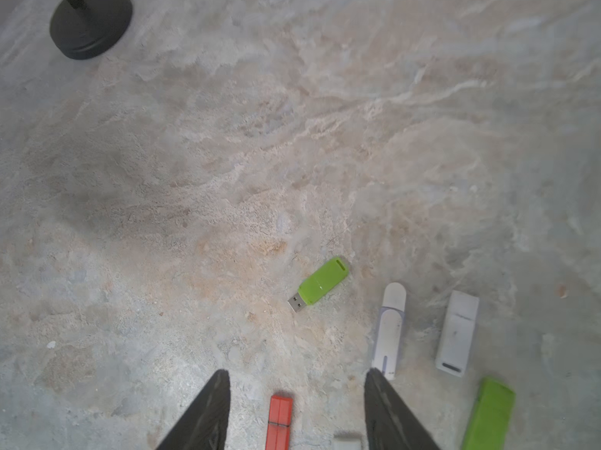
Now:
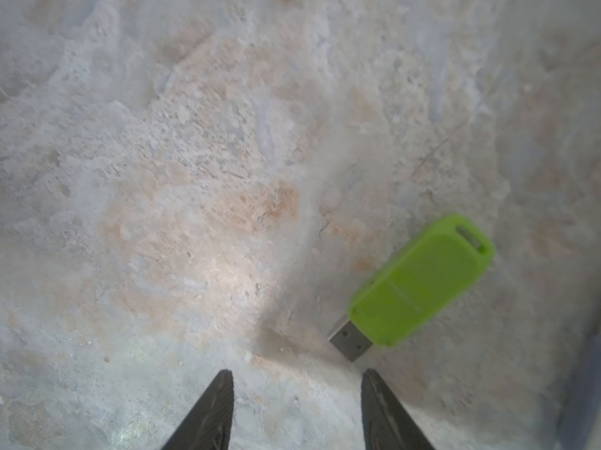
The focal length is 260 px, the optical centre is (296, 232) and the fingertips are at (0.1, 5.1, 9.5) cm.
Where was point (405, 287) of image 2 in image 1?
[318, 279]
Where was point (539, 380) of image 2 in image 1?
[366, 329]
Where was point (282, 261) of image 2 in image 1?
[275, 269]
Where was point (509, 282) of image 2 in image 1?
[355, 286]
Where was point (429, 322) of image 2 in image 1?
[328, 301]
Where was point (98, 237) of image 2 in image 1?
[191, 247]
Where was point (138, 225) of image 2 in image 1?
[214, 245]
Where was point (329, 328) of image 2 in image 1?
[288, 298]
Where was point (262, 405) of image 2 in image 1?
[246, 344]
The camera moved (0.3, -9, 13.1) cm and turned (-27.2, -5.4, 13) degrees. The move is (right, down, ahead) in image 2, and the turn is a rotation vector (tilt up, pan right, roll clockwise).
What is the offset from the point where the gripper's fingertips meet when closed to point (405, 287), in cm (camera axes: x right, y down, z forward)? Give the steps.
Match in image 1: (318, 279)
Lens distortion: small
Corrected for the turn = (318, 279) rotated by (27.2, 5.4, -13) degrees = (340, 144)
Shift in y = 144 - 287 = -143 px
Pixels from centre = 144 - 232 = -88 px
Depth = (focal length · move down - pixels from centre · move ahead) / shift = (260 · (-9) - (-88) · 13.1) / (-143) = (-2340 - (-1152.8)) / (-143) = -1187.2 / (-143) = 8.3 cm
Right of the camera ≈ 3.5 cm
Down from the camera ≈ 1.6 cm
From the fingertips = (right, down, depth) - fingertips = (3.5, 1.6, 8.3) - (0.1, 5.1, 9.5) = (3.4, -3.5, -1.2) cm
Between the fingers? no
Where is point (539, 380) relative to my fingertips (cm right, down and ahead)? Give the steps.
Match in image 1: (366, 329)
Lens distortion: small
Corrected for the turn = (366, 329) rotated by (27.2, 5.4, -13) degrees = (395, 183)
Shift in y = 183 - 380 = -197 px
Pixels from centre = 183 - 232 = -49 px
Depth = (focal length · move down - pixels from centre · move ahead) / shift = (260 · (-9) - (-49) · 13.1) / (-197) = (-2340 - (-641.9)) / (-197) = -1698.1 / (-197) = 8.6 cm
Right of the camera ≈ 8.1 cm
Down from the camera ≈ 4.6 cm
From the fingertips = (right, down, depth) - fingertips = (8.1, 4.6, 8.6) - (0.1, 5.1, 9.5) = (8.0, -0.5, -0.9) cm
Between the fingers? no
